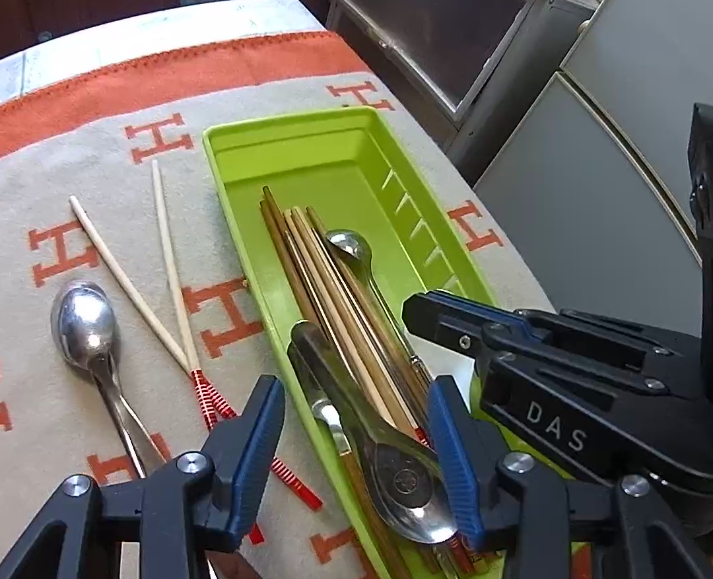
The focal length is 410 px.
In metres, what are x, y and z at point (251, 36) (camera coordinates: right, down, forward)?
(-0.107, -0.254, 0.342)

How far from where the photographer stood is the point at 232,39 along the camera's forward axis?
32.4 centimetres

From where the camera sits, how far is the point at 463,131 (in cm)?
73.3

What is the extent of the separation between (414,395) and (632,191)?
50.4cm

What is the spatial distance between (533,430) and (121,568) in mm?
199

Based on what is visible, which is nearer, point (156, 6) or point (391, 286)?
point (391, 286)

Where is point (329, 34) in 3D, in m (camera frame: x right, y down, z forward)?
(-0.029, -0.268, 0.366)

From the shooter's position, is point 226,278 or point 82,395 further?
point 226,278

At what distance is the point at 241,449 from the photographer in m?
0.085

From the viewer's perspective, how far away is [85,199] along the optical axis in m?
0.221

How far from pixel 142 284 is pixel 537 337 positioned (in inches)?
8.06

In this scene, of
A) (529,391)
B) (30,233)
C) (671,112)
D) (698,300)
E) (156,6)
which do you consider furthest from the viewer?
(156,6)

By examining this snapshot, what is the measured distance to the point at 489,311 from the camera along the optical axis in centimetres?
15.8

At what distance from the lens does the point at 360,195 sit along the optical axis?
275 millimetres

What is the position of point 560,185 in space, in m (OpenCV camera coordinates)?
(0.338, -0.170, 0.595)

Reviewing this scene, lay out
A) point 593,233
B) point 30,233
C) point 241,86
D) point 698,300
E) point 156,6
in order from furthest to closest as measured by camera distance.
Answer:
point 156,6 > point 593,233 > point 698,300 > point 241,86 > point 30,233

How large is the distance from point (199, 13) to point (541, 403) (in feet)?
1.557

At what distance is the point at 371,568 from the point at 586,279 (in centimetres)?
59.8

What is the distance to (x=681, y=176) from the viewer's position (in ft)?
1.342

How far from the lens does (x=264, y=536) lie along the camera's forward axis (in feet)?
0.559

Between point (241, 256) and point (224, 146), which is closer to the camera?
point (241, 256)

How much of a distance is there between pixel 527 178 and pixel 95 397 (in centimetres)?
69.7

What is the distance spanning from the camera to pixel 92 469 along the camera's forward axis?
0.524 feet
